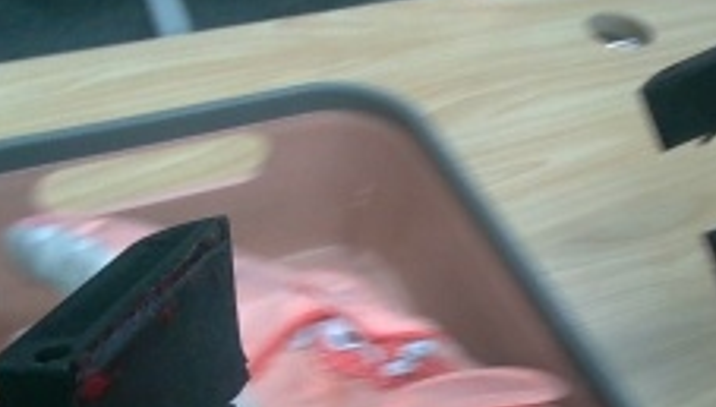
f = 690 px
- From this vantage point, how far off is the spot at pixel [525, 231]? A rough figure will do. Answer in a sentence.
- The spot at pixel [525, 231] sits about 345 mm away.
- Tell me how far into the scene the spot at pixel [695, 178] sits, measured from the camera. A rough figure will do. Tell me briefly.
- Around 378 mm.
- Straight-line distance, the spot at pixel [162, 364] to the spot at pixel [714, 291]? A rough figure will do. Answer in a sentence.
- I'd say 311 mm.
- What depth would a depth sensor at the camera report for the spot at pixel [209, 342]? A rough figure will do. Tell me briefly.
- Maybe 91 mm.
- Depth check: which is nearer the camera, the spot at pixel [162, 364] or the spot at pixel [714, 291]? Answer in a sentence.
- The closer one is the spot at pixel [162, 364].
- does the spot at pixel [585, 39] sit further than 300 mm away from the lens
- yes
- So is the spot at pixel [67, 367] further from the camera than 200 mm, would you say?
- no
